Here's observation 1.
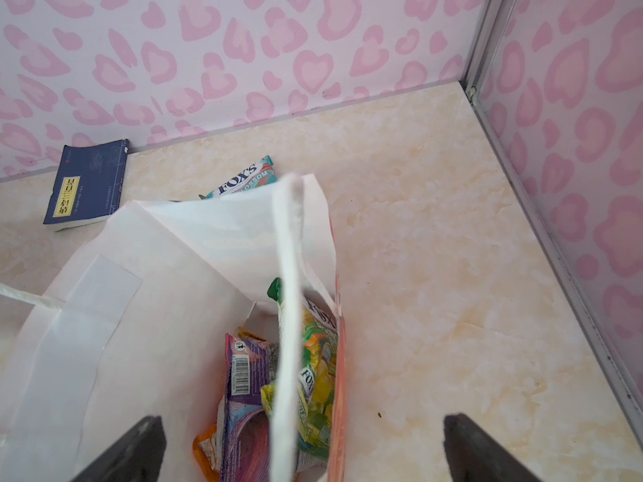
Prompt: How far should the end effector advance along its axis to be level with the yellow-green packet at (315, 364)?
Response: 13.2 cm

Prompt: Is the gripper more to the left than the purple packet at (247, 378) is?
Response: nope

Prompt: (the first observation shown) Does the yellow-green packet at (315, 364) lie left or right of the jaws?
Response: right

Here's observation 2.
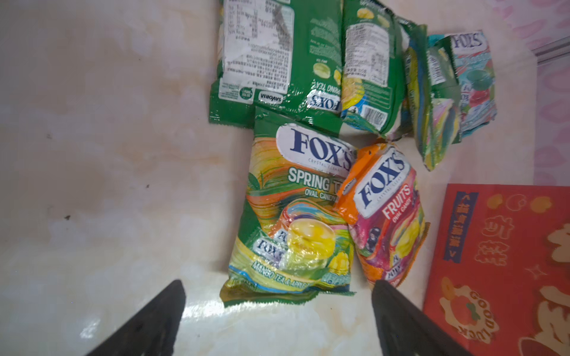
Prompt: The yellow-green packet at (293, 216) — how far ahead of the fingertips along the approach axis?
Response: 6.9 cm

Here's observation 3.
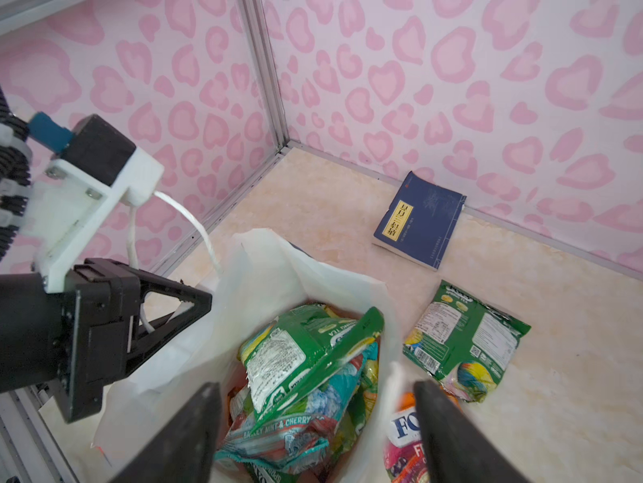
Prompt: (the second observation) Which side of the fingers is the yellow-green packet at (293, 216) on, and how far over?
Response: 1.4 cm right

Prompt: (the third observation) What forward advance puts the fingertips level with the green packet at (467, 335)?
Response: 23.3 cm

